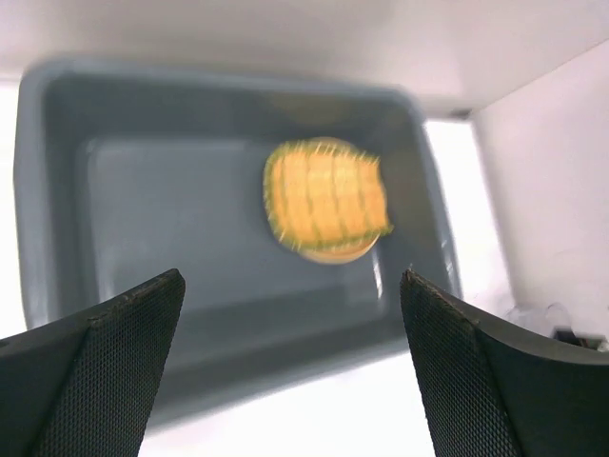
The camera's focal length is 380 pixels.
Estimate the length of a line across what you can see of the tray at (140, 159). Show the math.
Actual span ≈ 50.8 cm
Edges: (19, 249), (445, 219)
Span in the image = √((445 - 19)² + (249 - 219)²) = 427 px
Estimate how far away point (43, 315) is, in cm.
31.6
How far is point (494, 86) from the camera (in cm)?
73.1
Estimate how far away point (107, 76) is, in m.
0.381
